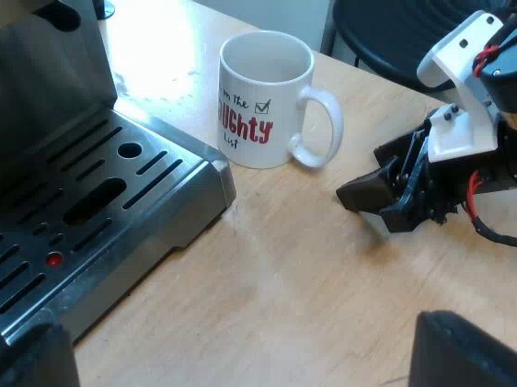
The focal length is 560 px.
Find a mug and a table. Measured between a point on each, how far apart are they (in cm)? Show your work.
Mug: at (264, 96), depth ~ 44.7 cm
Table: at (296, 303), depth ~ 41.7 cm
Gap in the image plane ~ 16.4 cm
Depth gap = 44.7 - 41.7 = 3.0 cm
Straight-line distance = sqrt(gap in the image plane**2 + depth gap**2) = sqrt(16.4**2 + 3.0**2) = 16.7 cm
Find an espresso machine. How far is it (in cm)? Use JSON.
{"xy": [11, 83], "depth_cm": 38.5}
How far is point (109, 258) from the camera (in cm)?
37.2
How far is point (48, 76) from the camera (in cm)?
41.0
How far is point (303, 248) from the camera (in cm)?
45.3
